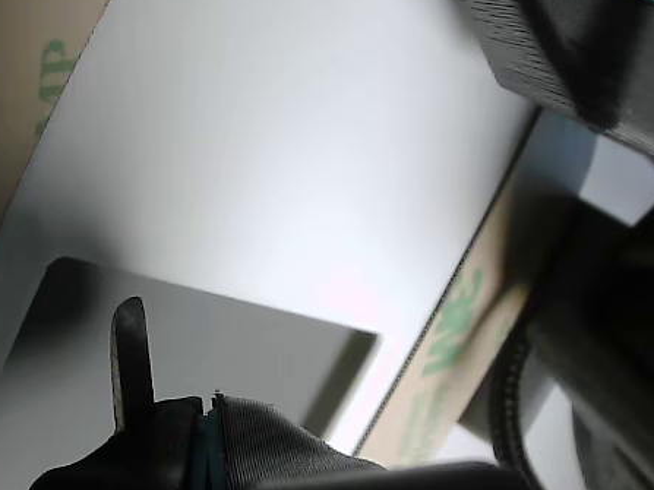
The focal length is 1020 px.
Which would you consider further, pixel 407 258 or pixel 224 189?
pixel 407 258

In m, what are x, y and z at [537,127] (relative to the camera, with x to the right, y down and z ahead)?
(0.041, -0.023, 0.193)

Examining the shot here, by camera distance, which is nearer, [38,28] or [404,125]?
[38,28]

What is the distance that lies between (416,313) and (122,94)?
0.09 meters

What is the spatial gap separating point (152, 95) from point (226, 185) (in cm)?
2.1

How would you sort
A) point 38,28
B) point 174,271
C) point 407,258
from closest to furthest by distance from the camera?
point 38,28, point 174,271, point 407,258

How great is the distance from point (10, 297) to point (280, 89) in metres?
0.05

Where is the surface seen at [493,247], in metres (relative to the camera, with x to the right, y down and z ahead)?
(0.033, 0.001, 0.199)

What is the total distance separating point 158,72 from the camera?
0.399 ft

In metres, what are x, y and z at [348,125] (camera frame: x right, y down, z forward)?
(0.003, -0.018, 0.153)

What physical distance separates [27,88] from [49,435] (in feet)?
0.17

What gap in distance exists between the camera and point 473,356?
0.21m

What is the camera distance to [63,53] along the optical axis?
110mm

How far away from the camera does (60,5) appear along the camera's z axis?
10.6 cm

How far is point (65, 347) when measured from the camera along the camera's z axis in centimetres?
13.0

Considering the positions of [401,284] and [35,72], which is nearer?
[35,72]

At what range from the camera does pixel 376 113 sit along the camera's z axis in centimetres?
15.6

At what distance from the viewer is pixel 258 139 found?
0.460 ft

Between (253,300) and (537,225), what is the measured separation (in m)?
0.08

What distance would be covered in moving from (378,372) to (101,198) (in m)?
0.08

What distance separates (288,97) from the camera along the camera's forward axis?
0.462ft

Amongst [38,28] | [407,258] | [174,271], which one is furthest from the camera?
[407,258]

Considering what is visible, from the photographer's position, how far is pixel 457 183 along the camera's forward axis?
0.18 metres
